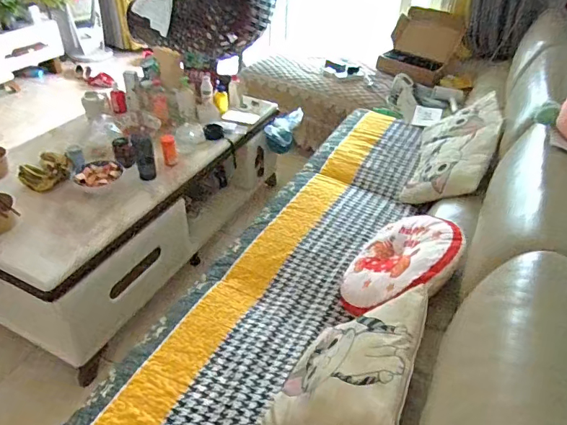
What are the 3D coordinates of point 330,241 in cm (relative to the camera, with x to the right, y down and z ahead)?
(14.6, 9.2, 139.6)

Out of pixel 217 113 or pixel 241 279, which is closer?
pixel 241 279

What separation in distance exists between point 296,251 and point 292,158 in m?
0.89

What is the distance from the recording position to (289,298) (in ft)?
4.12

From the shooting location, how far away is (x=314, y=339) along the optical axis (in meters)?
1.15

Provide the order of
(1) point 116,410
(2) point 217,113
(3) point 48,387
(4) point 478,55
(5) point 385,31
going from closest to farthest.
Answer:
(1) point 116,410, (3) point 48,387, (2) point 217,113, (4) point 478,55, (5) point 385,31

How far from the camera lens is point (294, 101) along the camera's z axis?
2.14 metres

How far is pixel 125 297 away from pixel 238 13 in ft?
4.74

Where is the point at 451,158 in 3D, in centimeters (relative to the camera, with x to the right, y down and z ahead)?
(54.5, -17.5, 144.1)

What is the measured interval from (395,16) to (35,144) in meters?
1.82

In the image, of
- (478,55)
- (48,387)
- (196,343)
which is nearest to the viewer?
(196,343)

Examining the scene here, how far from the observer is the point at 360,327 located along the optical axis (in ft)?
3.21

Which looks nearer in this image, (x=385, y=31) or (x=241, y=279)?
(x=241, y=279)

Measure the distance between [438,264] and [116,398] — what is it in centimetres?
80.0

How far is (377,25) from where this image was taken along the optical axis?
7.887 ft

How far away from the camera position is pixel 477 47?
81.18 inches

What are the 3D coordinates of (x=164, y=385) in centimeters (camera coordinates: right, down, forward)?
(-27.6, 40.0, 102.6)

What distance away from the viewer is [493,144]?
4.531ft

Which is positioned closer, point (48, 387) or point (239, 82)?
point (48, 387)

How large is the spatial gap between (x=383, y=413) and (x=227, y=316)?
54.1cm

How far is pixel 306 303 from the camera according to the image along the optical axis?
49.11 inches

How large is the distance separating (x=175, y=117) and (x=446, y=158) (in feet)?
3.33

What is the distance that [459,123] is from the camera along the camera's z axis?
1636 mm
